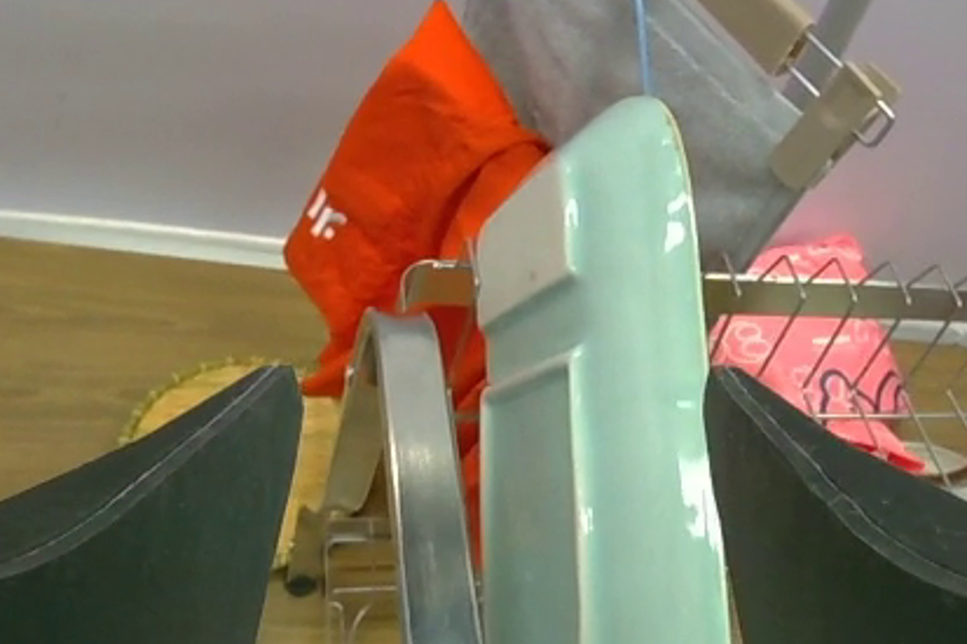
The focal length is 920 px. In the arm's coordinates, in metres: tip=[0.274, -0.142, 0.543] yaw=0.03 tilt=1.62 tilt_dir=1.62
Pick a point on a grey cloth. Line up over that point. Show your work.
Grey cloth: pixel (549, 19)
Going straight down, the gripper lands: below the picture
Error right in the picture ≈ 0.055 m
Error up in the picture ≈ 0.348 m
Picture right, in the arm's axes = (cos(yaw), sin(yaw)) = (cos(0.03), sin(0.03)) = (1.000, 0.030)
Picture up, in the arm's axes = (-sin(yaw), cos(yaw)) = (-0.030, 1.000)
Move = error right × picture right + error up × picture up = 0.055 × (1.000, 0.030) + 0.348 × (-0.030, 1.000) = (0.045, 0.350) m
Goal = tip + move = (0.274, -0.142) + (0.045, 0.350) = (0.319, 0.208) m
Distance to move = √(0.045² + 0.350²) = 0.353 m
Already lined up (within 0.02 m)? 0.353 ≥ 0.02, so no
